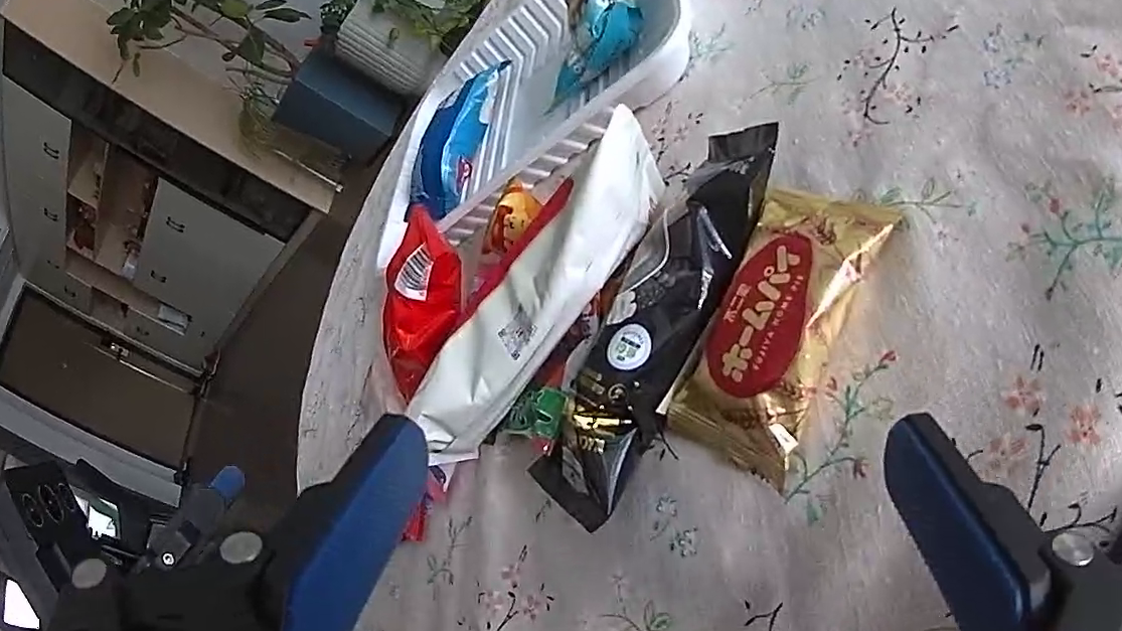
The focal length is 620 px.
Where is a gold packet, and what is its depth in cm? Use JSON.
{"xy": [748, 395], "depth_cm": 16.9}
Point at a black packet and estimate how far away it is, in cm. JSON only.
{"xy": [686, 258], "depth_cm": 20.4}
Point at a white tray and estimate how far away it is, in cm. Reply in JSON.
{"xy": [524, 117], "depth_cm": 40.1}
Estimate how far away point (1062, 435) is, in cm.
11.3
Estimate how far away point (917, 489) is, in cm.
8.9
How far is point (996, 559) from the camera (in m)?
0.064
